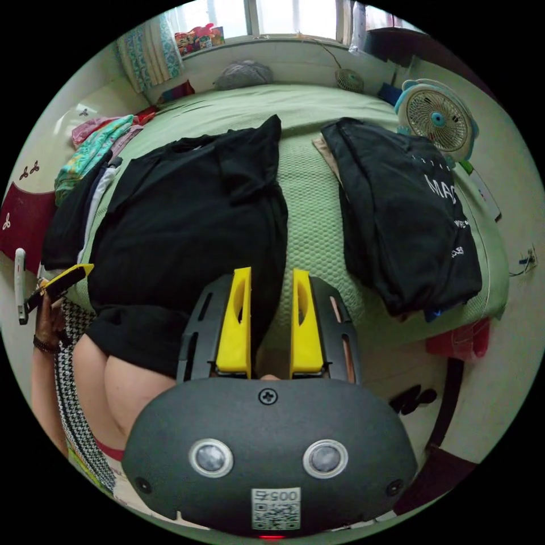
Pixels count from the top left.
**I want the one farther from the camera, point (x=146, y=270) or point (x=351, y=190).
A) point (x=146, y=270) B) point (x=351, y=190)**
A

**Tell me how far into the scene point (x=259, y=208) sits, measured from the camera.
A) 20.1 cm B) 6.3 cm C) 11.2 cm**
A

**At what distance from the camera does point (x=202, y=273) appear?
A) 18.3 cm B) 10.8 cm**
A

